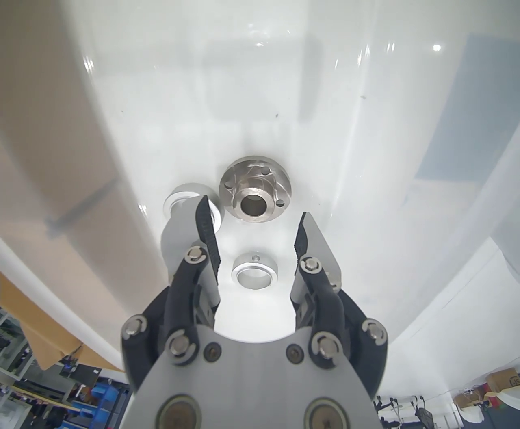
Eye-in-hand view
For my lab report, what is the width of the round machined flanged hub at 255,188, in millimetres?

54

